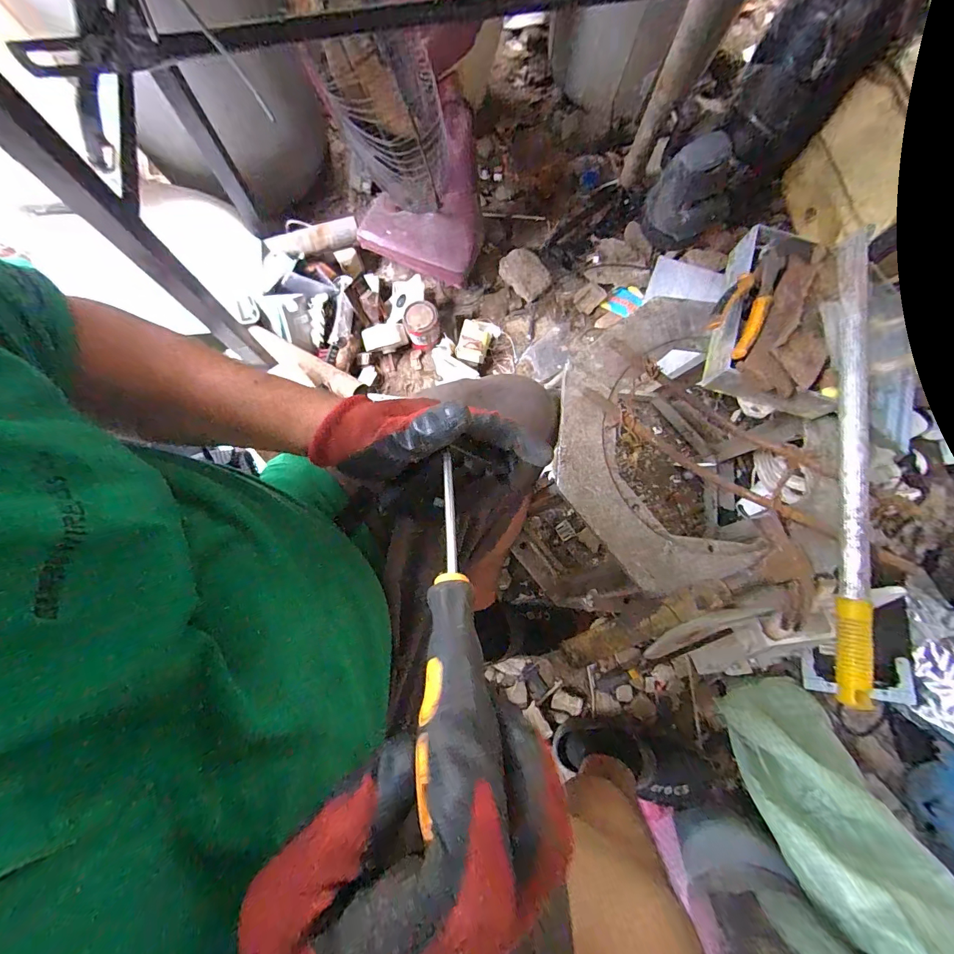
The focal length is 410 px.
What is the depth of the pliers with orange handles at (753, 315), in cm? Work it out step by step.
Endpoints: (784, 261), (730, 356)
Real size: about 13.3 cm
Size in pixels = sqrt((784 - 730)^2 + (356 - 261)^2) = 109 px
Distance = focal length * real size / size in pixels = 410 * 13.3 / 109 = 50.0 cm
